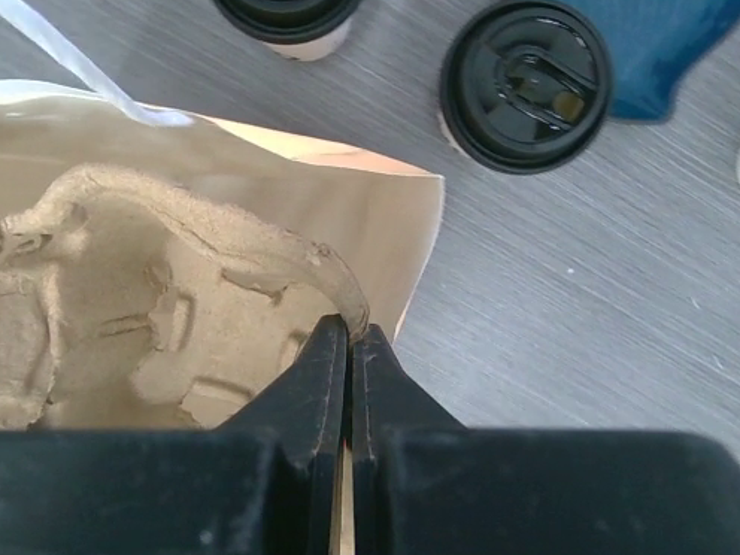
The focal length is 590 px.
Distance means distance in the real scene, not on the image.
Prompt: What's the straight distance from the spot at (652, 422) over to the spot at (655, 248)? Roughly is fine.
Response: Approximately 13 centimeters.

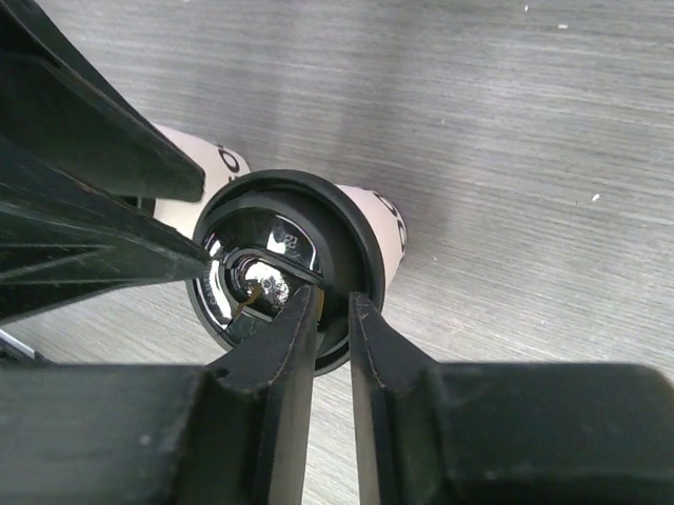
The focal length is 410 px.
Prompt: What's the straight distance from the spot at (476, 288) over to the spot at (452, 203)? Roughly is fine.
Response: Approximately 5 centimeters.

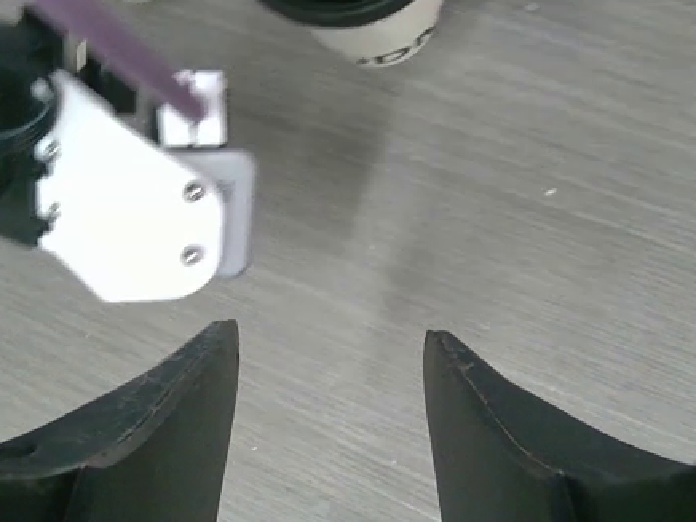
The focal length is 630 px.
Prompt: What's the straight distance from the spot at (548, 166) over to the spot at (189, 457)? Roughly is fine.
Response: Approximately 25 centimeters.

